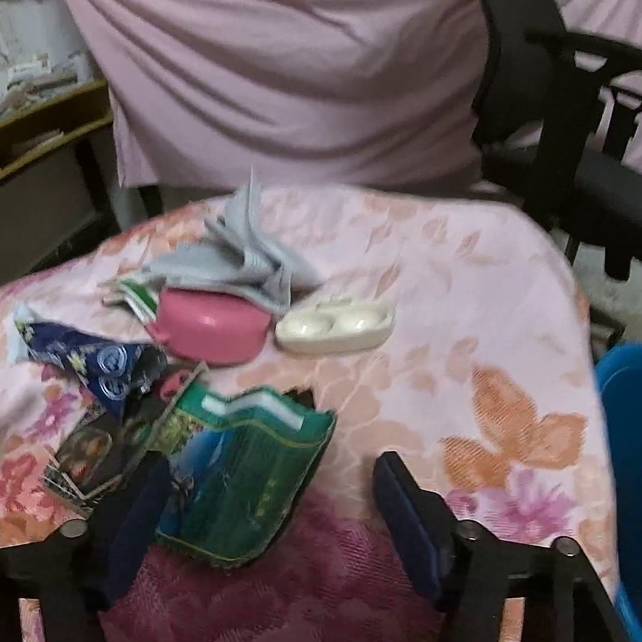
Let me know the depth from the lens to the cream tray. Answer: Depth: 17.1 cm.
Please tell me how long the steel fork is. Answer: I don't see the steel fork anywhere in the frame.
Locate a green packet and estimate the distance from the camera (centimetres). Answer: <247, 476>, 11.3 cm
